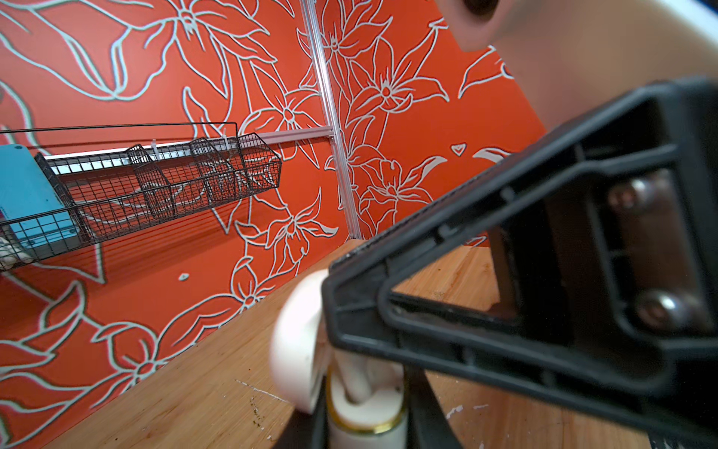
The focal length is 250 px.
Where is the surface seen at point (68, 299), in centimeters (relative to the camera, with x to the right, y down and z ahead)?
(-51.5, 13.7, 43.7)

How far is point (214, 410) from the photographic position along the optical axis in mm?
387

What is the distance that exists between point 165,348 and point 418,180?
30.24 inches

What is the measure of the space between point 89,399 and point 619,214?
748 mm

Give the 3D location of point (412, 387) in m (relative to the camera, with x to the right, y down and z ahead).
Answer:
(0.013, 0.044, 0.069)

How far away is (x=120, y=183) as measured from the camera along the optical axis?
480 millimetres

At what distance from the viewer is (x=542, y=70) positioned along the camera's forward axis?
8.9cm

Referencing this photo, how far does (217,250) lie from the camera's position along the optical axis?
2.061 feet

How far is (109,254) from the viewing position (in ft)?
1.563

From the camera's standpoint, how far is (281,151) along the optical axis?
77.7cm

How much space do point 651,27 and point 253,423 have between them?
1.593 ft

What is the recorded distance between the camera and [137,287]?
1.664 ft

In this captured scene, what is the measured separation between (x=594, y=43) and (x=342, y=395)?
0.115 meters

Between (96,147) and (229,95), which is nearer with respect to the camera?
(96,147)

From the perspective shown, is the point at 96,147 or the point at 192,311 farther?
the point at 192,311

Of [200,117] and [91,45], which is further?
[200,117]

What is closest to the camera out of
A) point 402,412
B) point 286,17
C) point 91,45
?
point 402,412

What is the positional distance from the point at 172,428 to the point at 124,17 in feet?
2.257

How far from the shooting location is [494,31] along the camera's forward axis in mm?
86

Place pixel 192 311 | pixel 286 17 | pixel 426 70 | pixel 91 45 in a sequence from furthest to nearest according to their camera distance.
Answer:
pixel 286 17
pixel 426 70
pixel 192 311
pixel 91 45

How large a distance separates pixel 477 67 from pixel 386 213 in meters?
0.499

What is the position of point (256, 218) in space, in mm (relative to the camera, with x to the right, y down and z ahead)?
(-307, 7, 712)

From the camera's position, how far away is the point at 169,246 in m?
0.551
